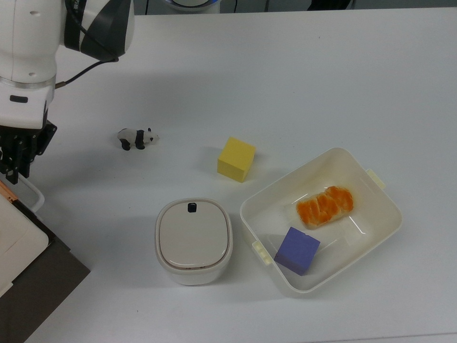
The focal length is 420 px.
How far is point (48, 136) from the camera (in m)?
0.72
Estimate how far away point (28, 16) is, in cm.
50.3
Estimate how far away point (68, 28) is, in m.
0.59
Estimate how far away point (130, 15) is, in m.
0.61
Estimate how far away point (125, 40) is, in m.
0.62
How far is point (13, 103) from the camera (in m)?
0.56
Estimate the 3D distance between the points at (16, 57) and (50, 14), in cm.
7.2
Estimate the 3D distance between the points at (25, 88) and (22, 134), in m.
0.09
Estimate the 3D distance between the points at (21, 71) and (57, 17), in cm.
8.7
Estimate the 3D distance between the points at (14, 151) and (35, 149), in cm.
4.3
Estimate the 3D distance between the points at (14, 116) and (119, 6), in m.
0.21
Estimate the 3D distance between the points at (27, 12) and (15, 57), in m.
0.07
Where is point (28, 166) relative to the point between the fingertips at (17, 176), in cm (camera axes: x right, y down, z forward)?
2.3, -1.7, -0.9
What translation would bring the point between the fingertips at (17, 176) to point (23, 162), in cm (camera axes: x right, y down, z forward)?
1.5, -2.5, -1.3
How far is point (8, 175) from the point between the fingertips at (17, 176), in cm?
3.2
